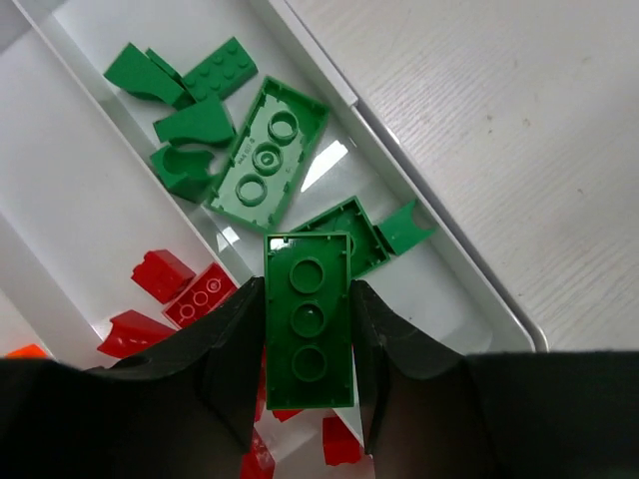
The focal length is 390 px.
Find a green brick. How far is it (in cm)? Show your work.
Pixel: (307, 264)
Endpoints: (307, 232), (310, 407)
Span in the image = sqrt((310 - 307)^2 + (407 - 232)^2) = 175 px
Actual span: about 6.2 cm
Depth = focal length * actual span / span in the image = 390 * 6.2 / 175 = 13.8 cm
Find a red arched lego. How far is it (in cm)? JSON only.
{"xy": [136, 331], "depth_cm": 17.6}
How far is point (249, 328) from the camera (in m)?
0.113
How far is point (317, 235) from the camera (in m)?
0.141
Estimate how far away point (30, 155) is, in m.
0.186
